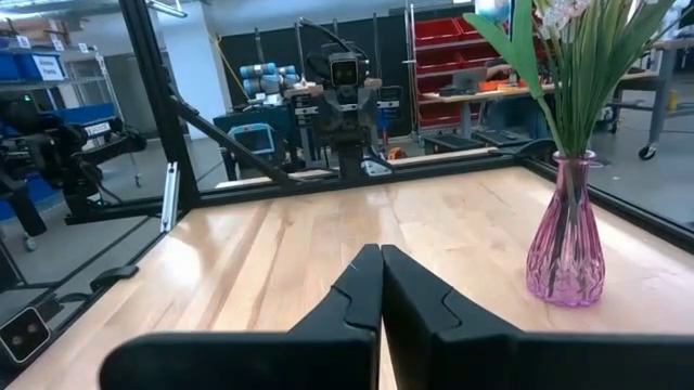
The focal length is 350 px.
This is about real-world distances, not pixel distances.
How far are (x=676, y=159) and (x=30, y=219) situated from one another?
4.030 m

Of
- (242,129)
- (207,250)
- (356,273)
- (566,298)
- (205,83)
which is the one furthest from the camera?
(205,83)

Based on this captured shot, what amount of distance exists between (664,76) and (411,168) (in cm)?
334.3

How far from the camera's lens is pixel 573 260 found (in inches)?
12.89

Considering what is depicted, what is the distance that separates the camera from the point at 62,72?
3426 millimetres

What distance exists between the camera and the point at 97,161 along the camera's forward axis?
2.692 feet

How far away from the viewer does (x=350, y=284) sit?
7.6 centimetres

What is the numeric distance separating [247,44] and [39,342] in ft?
16.834

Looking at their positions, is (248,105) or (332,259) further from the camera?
(248,105)

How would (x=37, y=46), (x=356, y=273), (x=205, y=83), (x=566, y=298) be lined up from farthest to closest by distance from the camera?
(x=205, y=83) → (x=37, y=46) → (x=566, y=298) → (x=356, y=273)

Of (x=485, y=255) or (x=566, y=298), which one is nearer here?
(x=566, y=298)

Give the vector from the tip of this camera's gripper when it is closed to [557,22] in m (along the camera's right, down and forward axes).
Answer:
(0.149, -0.151, 0.155)

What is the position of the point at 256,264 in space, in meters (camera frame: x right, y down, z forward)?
(-0.130, 0.097, 0.499)

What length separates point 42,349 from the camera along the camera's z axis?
1.243 ft

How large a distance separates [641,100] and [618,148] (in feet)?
1.630

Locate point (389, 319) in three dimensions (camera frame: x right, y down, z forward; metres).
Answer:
(0.011, 0.031, 0.088)

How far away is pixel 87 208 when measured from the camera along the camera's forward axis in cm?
77.0

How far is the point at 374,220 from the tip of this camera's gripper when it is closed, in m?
0.485

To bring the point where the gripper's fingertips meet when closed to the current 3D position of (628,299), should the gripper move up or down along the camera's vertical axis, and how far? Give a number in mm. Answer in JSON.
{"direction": "down", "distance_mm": 82}

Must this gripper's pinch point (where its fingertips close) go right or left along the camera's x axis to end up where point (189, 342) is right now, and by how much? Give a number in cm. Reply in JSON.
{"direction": "left", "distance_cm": 2.6}

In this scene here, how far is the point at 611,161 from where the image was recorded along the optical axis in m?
3.094

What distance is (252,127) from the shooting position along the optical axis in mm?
2738

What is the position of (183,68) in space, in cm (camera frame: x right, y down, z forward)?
(-245.7, -192.2, 524.1)

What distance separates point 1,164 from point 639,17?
2.785ft

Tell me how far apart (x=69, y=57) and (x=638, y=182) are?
5257 mm

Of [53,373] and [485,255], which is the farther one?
[485,255]

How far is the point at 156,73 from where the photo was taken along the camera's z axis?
2.211ft
